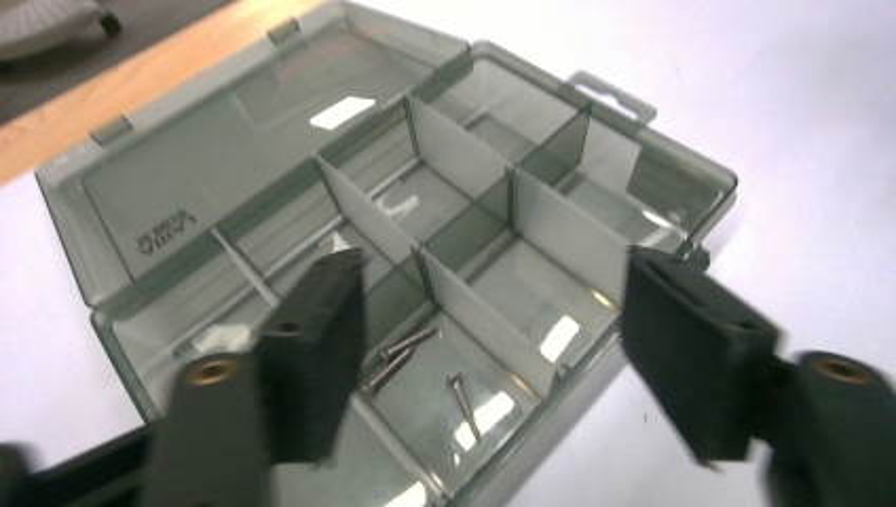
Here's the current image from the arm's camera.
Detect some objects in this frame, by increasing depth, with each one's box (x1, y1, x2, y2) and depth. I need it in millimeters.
- metal screw: [363, 349, 414, 395], 175 mm
- clear plastic organizer box: [38, 4, 735, 507], 178 mm
- metal screw: [378, 327, 440, 363], 179 mm

